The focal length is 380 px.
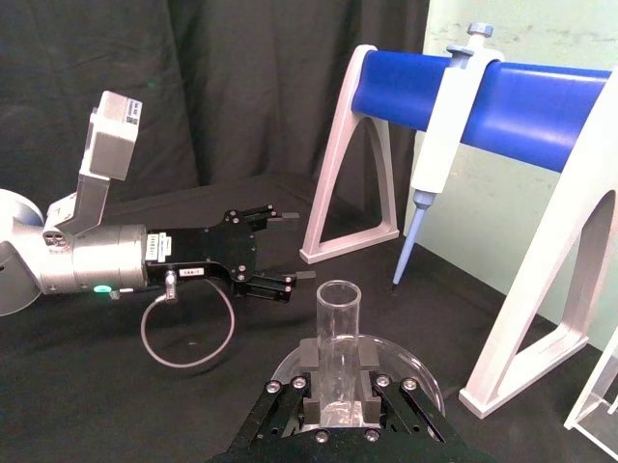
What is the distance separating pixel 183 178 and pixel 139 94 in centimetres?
17.5

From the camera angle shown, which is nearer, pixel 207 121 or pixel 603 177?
pixel 603 177

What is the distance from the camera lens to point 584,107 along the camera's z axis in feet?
0.843

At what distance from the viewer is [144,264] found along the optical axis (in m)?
0.326

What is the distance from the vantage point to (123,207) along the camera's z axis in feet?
2.236

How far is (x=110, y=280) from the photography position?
12.51 inches

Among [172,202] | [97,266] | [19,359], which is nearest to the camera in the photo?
[97,266]

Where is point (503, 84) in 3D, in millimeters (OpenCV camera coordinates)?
(157, -119, 303)

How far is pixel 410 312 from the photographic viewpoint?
45.2 centimetres

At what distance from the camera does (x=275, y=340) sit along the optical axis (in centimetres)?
40.7

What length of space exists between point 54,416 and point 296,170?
64.7 cm

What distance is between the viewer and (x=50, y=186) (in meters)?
0.650

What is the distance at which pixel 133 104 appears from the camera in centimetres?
24.6

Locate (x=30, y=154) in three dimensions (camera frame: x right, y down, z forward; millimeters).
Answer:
(-452, -126, 613)

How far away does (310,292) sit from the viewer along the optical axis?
1.571 feet

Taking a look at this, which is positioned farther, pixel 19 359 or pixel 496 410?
pixel 19 359

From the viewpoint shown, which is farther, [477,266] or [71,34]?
[477,266]

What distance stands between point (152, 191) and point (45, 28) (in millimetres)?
297

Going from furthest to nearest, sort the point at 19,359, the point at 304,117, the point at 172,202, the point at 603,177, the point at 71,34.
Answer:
1. the point at 304,117
2. the point at 172,202
3. the point at 71,34
4. the point at 19,359
5. the point at 603,177

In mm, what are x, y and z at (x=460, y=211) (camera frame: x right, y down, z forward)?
(345, -47, 862)

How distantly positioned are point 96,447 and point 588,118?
435 mm

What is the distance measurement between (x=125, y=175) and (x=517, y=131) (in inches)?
11.42

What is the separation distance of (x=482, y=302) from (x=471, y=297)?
0.014 metres
